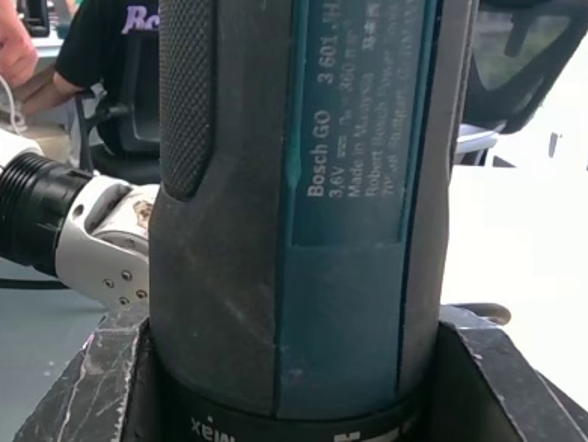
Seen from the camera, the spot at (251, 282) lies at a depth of 6.4 centimeters.
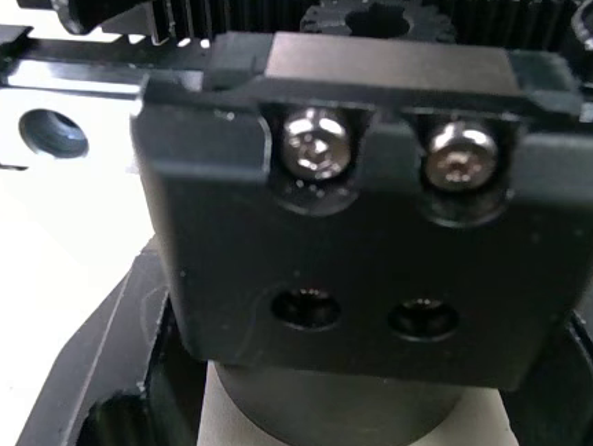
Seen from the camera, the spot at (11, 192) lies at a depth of 12.5 centimeters.
